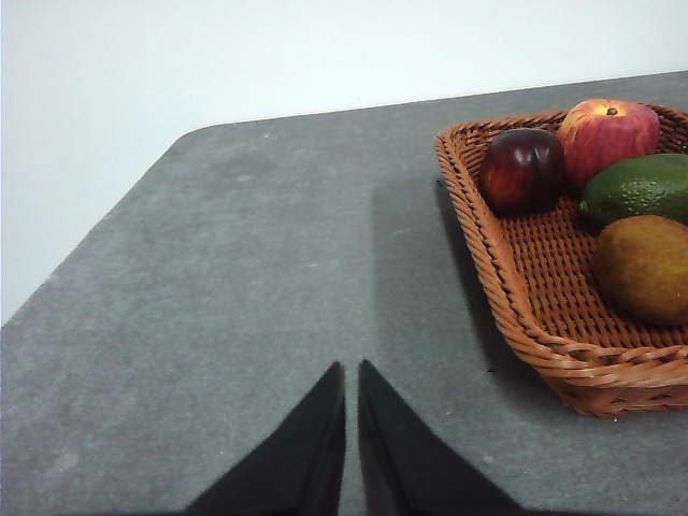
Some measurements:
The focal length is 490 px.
1. Is the red-yellow fruit at (607, 133) less than 80 centimeters out from the lens? Answer yes or no.
Yes.
2. camera to the dark red fruit at (521, 170) distance pls
34.8 centimeters.
3. What distance separates the green fruit at (639, 185) from the camera?
31.1 centimeters.
4. How far is the dark red fruit at (521, 170) away from the surface at (624, 460)?
20.1 centimeters.
5. If I'm looking through this camera, how far away is the wicker basket at (501, 262)?
25.3 centimeters.
6. distance camera the surface at (509, 32)
65.1 centimeters.
7. Checking: how far is the surface at (624, 460) from my camera right now?
21.8 centimeters.
